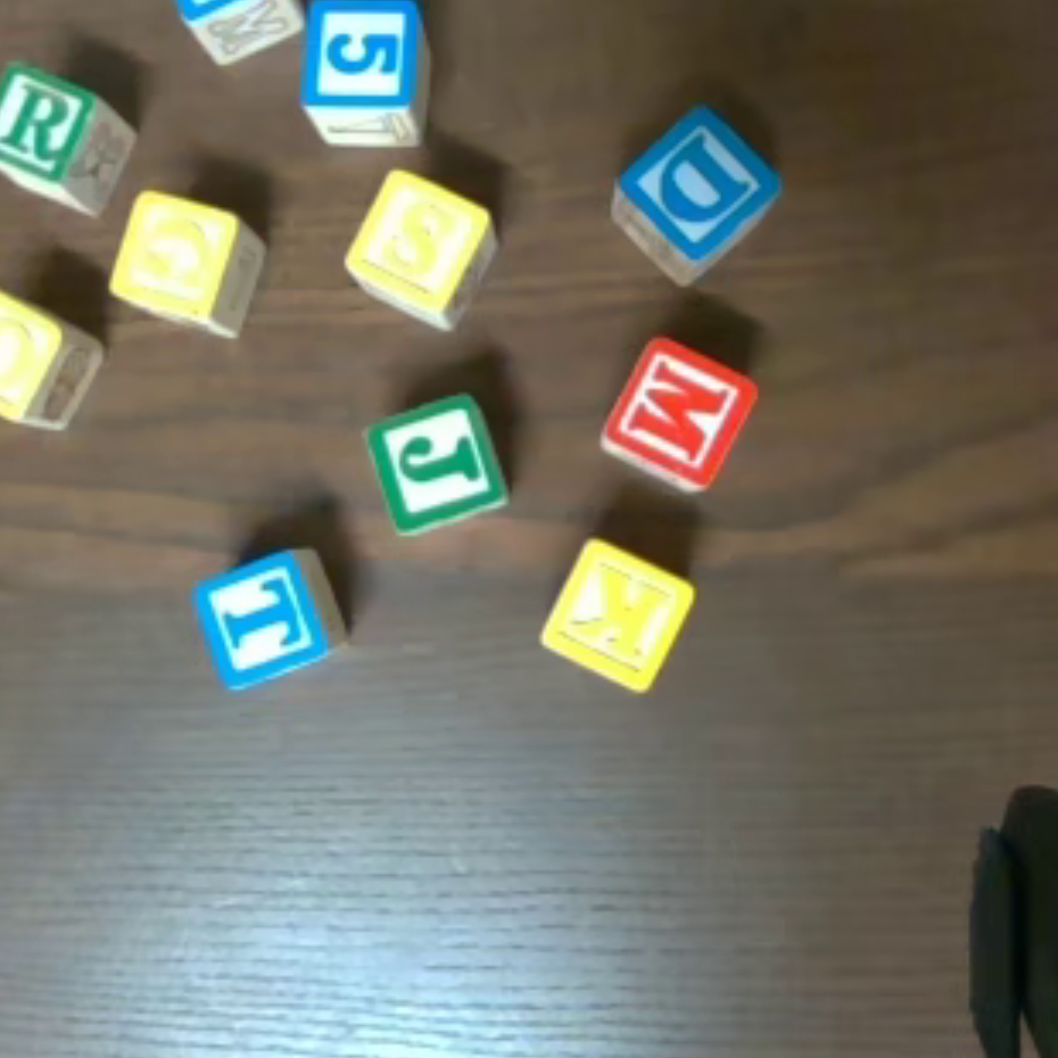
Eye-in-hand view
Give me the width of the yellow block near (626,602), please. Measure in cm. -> roughly 3 centimetres
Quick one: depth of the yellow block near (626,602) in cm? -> roughly 28 centimetres
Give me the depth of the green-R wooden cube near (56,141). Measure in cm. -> roughly 31 centimetres
